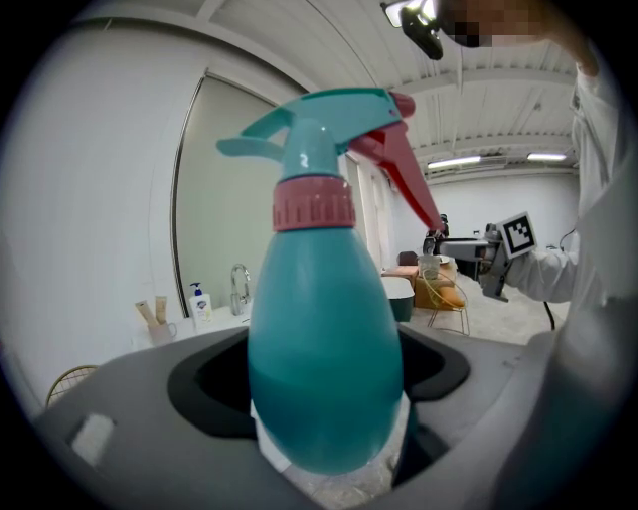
If I drew a straight line from pixel [428, 162] to pixel [236, 159], how long would it be?
A: 3287 millimeters
B: 15858 millimeters
C: 7219 millimeters
Answer:
A: 3287 millimeters
What's the depth to pixel [428, 162]?
A: 2318 millimeters
B: 1329 millimeters
Answer:
A: 2318 millimeters
How far away from the viewer does pixel [360, 181] sit?
A: 2350 millimeters
B: 4333 millimeters
Answer:
A: 2350 millimeters
what is the distance from camera to pixel [377, 169] minus the distance to pixel [198, 171]
A: 3428 millimeters
B: 5552 millimeters
C: 1307 millimeters
D: 2117 millimeters
Answer:
D: 2117 millimeters
